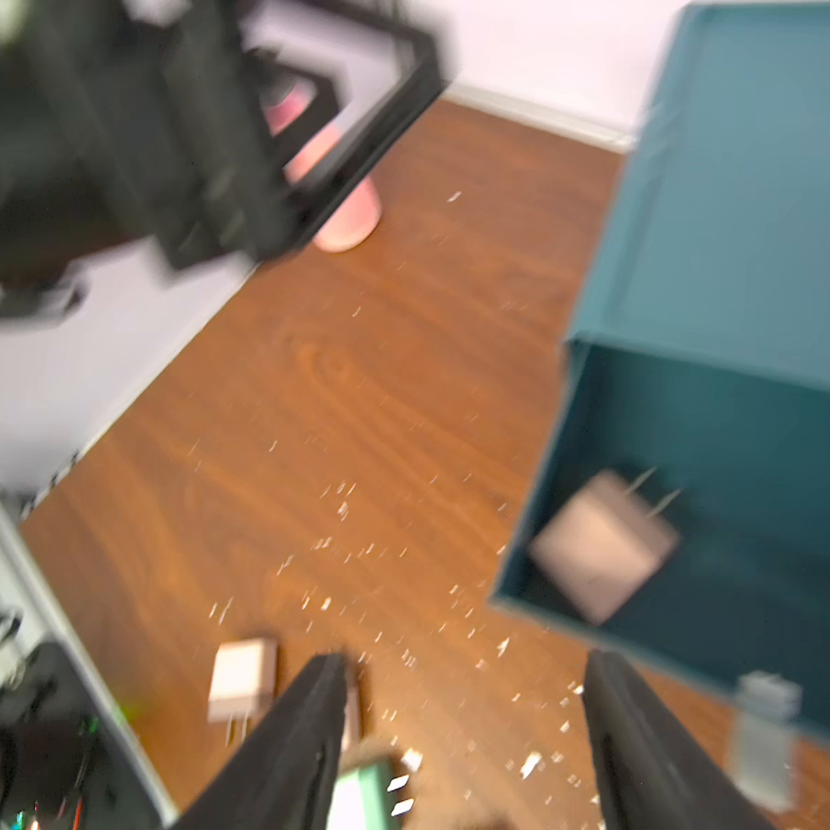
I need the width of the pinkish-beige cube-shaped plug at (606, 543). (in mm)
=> 50 mm
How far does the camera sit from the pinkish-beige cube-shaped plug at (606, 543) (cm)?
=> 18.6 cm
